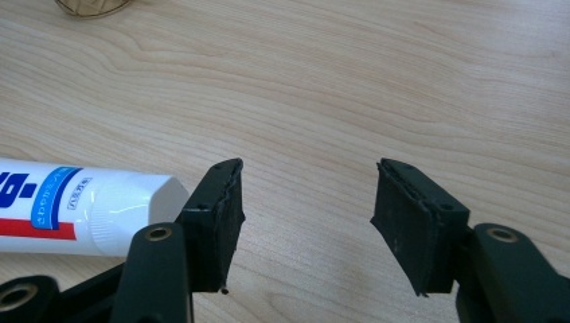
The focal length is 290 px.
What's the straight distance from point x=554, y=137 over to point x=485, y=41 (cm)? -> 8.9 centimetres
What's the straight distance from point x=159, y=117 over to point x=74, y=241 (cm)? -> 9.4 centimetres
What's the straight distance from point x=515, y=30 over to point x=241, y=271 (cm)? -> 25.9 centimetres
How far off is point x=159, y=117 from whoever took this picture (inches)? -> 7.6 inches
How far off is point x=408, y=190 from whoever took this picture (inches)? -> 3.2 inches
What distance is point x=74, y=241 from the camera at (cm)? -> 12.1 centimetres
